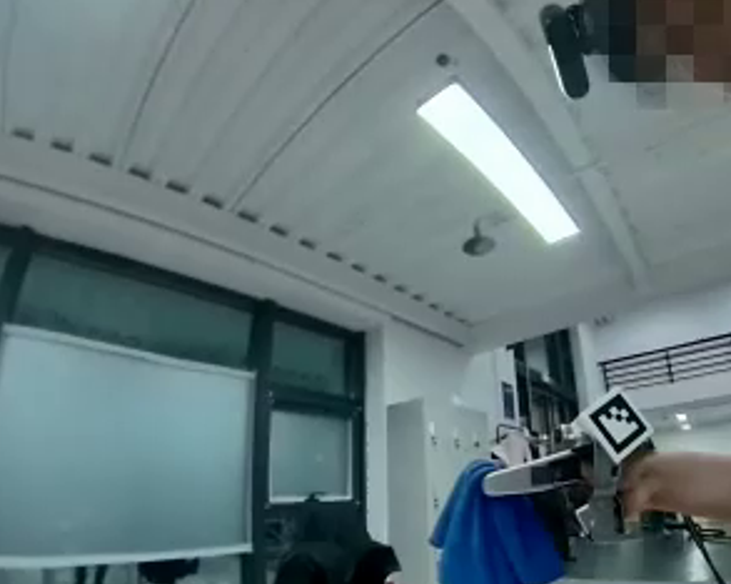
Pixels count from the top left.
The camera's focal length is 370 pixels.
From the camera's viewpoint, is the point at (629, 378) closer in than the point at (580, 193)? nope
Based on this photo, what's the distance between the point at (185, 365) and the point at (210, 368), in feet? approximately 0.6 feet
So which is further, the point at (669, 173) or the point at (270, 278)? the point at (270, 278)
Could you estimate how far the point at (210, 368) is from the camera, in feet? approximately 8.6 feet
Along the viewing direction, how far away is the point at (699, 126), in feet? approximately 5.5 feet
